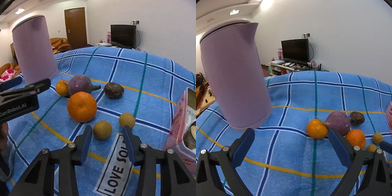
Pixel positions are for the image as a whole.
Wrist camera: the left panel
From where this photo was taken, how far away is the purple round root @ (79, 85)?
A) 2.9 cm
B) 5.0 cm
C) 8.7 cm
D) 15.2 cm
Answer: D) 15.2 cm
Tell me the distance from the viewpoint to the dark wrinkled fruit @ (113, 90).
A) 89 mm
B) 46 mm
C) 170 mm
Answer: C) 170 mm
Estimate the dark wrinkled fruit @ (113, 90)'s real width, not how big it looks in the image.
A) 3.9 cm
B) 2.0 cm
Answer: A) 3.9 cm
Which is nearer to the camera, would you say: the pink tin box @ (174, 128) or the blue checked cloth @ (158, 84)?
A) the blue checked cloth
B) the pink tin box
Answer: B) the pink tin box
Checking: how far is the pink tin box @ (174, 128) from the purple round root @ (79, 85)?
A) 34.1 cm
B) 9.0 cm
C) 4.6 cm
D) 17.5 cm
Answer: D) 17.5 cm
